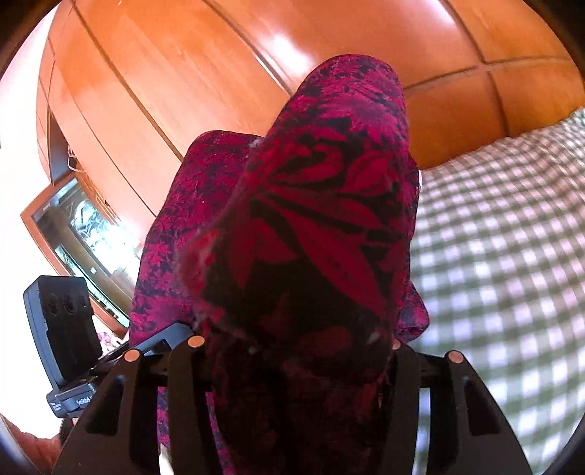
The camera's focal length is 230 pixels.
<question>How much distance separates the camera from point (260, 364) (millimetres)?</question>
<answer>Approximately 64 millimetres.</answer>
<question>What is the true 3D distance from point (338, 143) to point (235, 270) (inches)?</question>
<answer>Just about 2.5 inches.</answer>
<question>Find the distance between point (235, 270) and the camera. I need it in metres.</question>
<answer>0.073 metres.</answer>
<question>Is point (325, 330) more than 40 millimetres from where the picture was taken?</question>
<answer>yes</answer>
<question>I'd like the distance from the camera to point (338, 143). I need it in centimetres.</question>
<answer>It's about 8.6 centimetres away.</answer>
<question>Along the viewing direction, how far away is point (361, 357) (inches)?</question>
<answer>It's 2.4 inches away.</answer>
